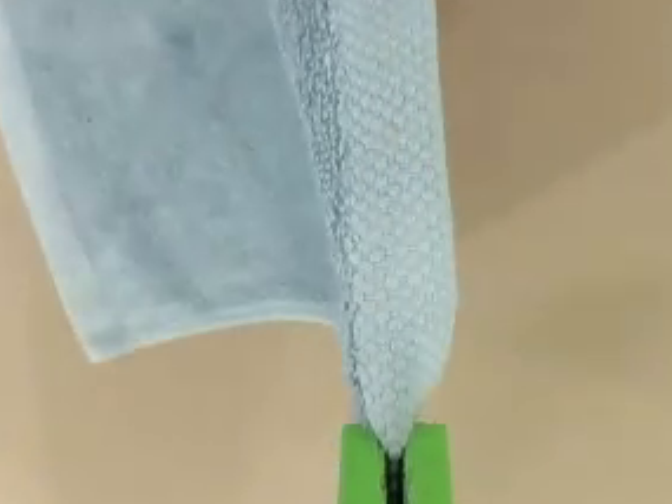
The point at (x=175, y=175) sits 0.359 m from the camera.
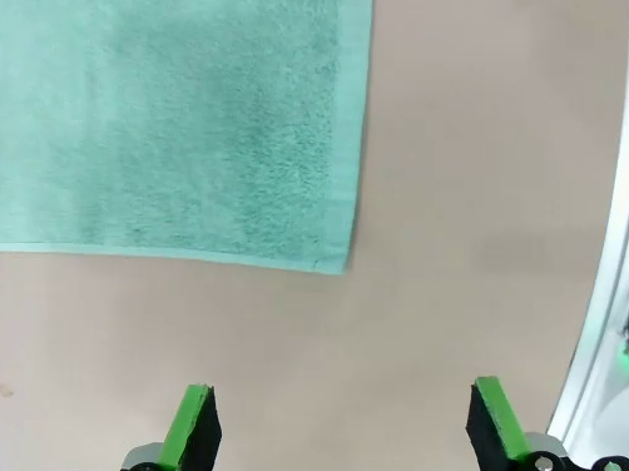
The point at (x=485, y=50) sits 0.236 m from the camera.
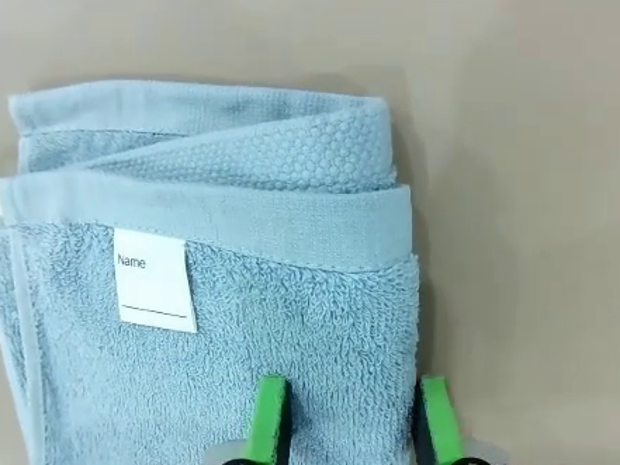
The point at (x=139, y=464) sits 0.166 m from the camera.
